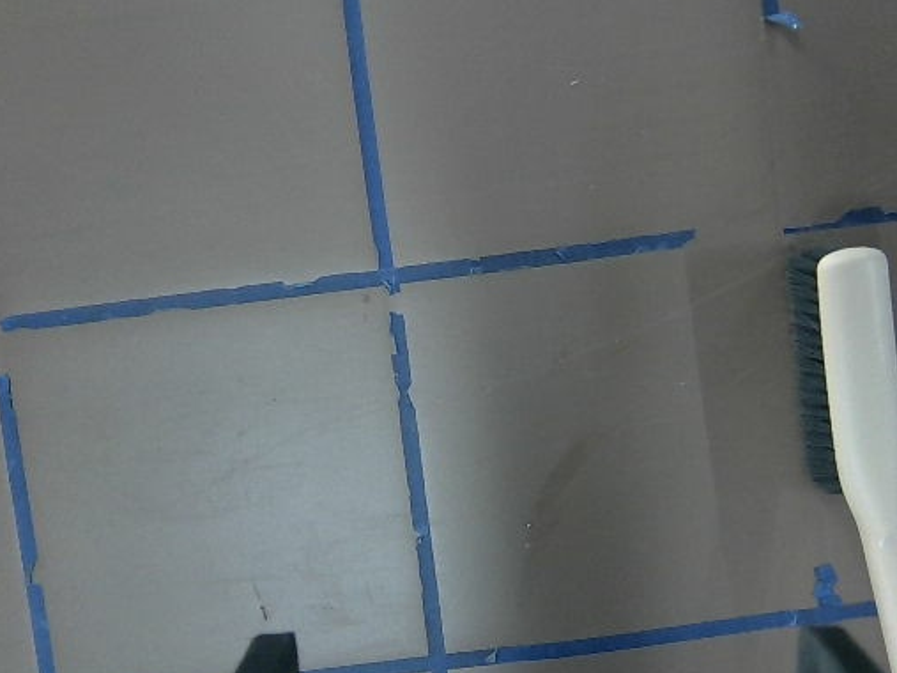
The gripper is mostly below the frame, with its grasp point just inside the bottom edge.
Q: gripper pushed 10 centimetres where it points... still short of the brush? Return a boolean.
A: true
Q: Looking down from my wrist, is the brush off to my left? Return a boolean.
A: false
